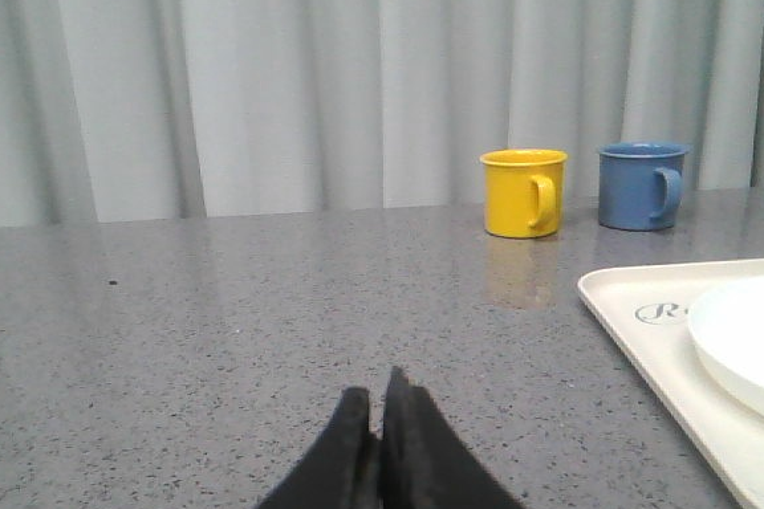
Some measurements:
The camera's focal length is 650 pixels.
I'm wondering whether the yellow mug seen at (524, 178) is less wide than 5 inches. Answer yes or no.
Yes
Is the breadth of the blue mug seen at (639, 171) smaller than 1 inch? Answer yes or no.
No
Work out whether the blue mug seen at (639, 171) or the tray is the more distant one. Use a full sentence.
Between the blue mug seen at (639, 171) and the tray, the one lying at greater depth is the blue mug.
